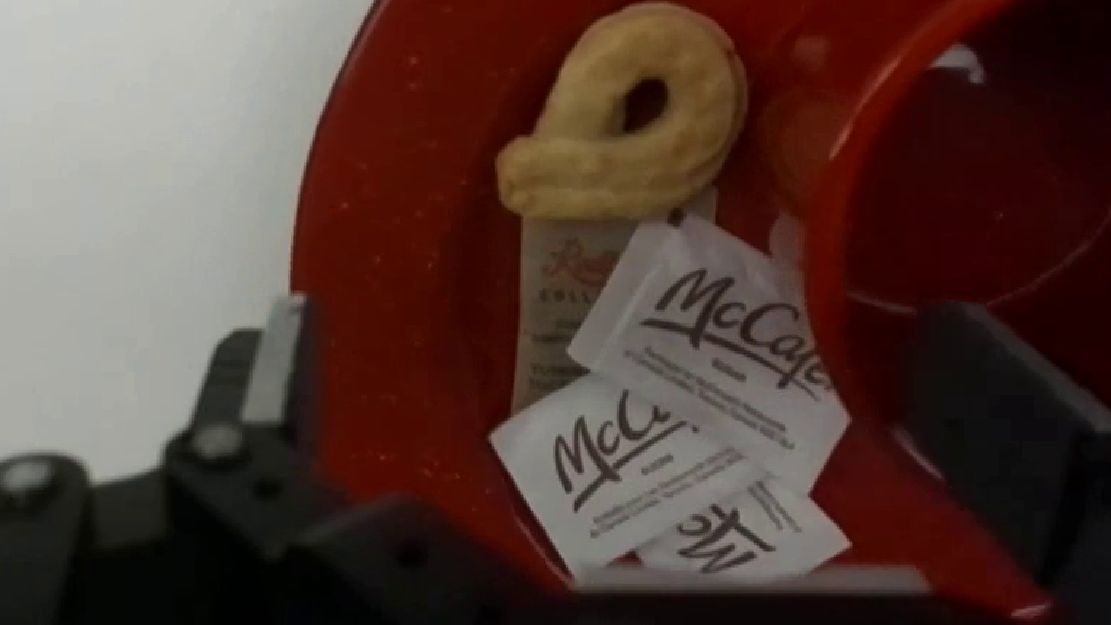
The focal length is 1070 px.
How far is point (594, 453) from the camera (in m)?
0.237
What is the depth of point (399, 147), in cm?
23.7
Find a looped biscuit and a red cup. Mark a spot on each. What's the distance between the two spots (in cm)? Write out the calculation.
Looped biscuit: at (588, 171), depth ≈ 22.1 cm
Red cup: at (1049, 156), depth ≈ 21.9 cm
Offset in the image plane ≈ 9.4 cm
Depth offset = 22.1 − 21.9 = 0.2 cm
Straight-line distance = √(offset in the image plane² + depth offset²) = √(9.4² + 0.2²) = 9.4 cm
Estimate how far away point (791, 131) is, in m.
0.194
